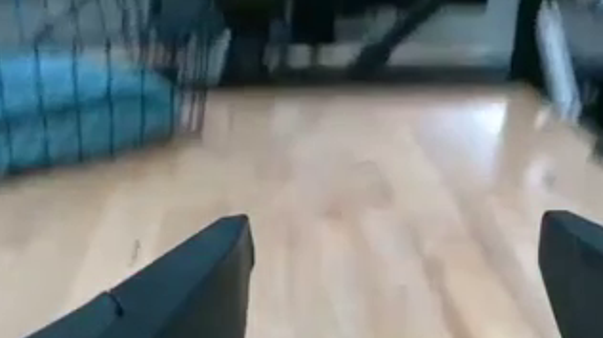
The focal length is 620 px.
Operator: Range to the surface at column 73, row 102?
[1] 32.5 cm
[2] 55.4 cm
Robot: 2
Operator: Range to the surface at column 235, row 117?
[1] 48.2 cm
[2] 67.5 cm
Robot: 2
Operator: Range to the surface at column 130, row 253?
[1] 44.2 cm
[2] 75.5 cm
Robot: 1
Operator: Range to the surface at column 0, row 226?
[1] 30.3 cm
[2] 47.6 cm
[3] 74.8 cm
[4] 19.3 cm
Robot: 2
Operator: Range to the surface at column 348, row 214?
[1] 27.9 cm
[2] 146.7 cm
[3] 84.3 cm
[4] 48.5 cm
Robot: 4
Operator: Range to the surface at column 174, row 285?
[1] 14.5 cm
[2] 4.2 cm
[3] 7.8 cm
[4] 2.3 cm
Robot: 3
